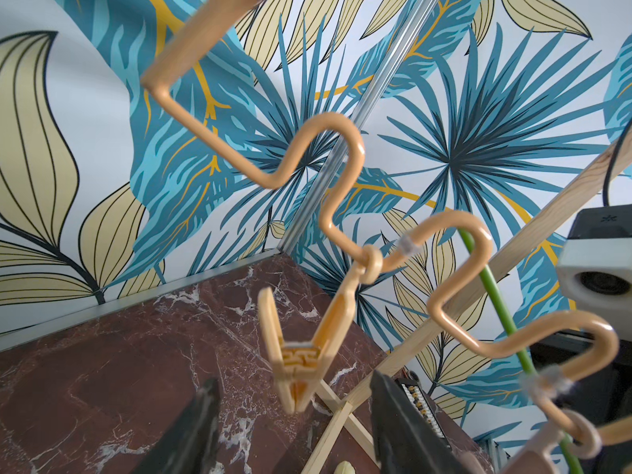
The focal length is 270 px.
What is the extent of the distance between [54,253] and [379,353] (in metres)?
0.701

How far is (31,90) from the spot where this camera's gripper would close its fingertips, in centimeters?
32.5

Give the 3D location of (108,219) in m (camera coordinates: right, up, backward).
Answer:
(-0.287, 0.023, -0.346)

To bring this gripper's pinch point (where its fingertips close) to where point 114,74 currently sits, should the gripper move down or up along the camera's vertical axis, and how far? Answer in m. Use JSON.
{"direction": "up", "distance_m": 0.208}

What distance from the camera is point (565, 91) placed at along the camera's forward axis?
0.554m

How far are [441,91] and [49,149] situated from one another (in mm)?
733

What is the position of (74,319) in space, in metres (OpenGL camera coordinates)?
(-0.361, -0.116, -0.370)

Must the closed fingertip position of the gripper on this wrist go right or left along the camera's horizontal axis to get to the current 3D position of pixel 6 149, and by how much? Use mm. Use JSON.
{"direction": "left", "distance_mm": 280}

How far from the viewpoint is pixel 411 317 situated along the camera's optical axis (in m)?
0.753

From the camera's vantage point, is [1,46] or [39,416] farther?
[39,416]

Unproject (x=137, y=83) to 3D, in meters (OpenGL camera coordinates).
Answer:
(-0.200, 0.161, -0.281)

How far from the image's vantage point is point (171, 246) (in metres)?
0.476

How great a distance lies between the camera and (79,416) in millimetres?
293

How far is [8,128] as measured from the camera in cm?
21.9

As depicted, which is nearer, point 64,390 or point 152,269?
point 64,390

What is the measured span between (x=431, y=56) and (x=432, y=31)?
5.0 cm

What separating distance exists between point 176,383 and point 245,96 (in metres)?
0.424

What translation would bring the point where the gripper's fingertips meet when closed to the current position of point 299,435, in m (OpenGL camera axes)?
(-0.021, -0.252, -0.337)

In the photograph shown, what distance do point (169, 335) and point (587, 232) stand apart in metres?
0.504

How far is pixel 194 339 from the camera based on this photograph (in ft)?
1.476

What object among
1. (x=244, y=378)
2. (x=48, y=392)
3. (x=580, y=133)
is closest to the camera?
(x=48, y=392)

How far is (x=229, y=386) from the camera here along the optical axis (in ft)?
1.389

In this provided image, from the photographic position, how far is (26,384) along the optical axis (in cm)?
28.6

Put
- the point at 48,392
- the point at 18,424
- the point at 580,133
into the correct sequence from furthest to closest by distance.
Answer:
1. the point at 580,133
2. the point at 48,392
3. the point at 18,424

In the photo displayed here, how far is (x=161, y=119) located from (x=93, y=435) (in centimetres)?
36.4

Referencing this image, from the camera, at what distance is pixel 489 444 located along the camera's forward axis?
2.323ft

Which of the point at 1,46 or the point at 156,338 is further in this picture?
the point at 156,338
